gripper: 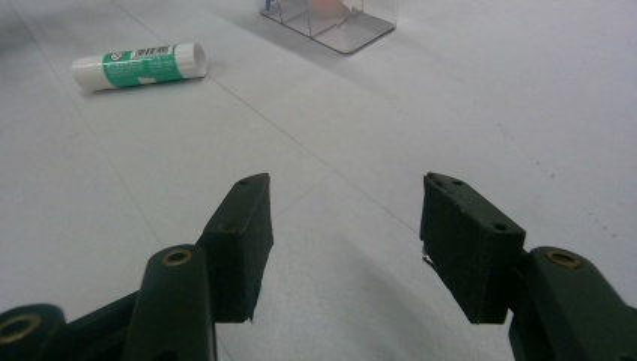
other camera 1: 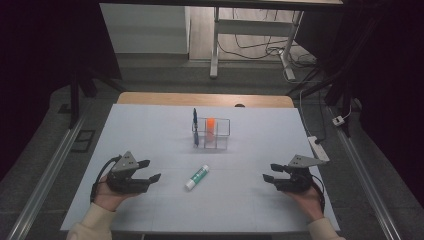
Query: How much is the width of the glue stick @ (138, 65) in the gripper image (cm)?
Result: 2.5
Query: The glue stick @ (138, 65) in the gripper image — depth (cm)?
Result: 24.1
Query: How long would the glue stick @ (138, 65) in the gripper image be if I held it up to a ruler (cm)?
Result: 10.0
